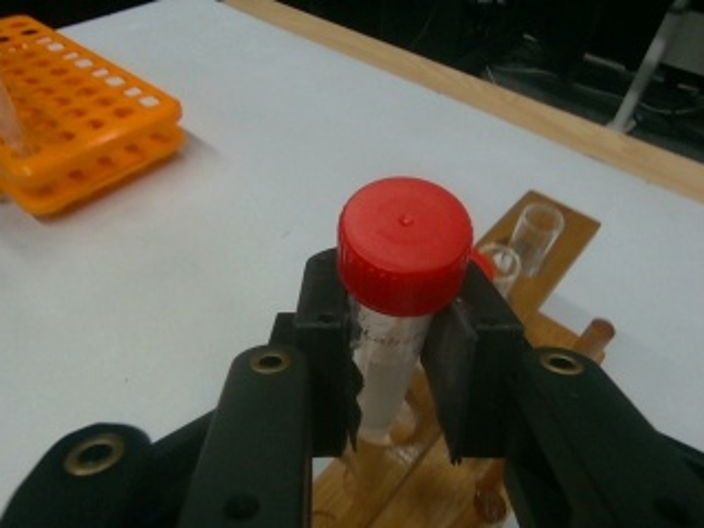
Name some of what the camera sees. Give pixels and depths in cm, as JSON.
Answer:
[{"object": "red-capped tube", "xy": [397, 298], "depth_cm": 7.8}]

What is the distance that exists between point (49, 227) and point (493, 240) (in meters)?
0.286

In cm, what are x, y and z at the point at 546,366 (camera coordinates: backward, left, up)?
(-7.0, -2.8, -1.5)

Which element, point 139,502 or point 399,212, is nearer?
point 139,502

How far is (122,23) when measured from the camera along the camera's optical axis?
554 mm

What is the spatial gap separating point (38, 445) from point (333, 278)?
207 millimetres

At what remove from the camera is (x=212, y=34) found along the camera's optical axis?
1.778ft

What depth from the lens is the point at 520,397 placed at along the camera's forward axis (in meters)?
0.069

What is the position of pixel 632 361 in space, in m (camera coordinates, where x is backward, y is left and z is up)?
(-0.265, -0.154, -0.054)

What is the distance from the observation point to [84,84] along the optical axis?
0.355 meters

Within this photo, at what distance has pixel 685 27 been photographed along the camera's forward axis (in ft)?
4.532

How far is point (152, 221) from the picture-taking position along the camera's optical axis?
1.063 ft

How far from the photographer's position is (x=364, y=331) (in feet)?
0.289

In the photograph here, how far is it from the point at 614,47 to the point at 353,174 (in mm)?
1974

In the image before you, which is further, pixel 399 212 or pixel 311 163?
pixel 311 163

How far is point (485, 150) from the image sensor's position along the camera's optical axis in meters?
0.401

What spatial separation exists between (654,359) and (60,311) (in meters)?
0.335

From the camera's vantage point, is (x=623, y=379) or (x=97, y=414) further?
(x=623, y=379)
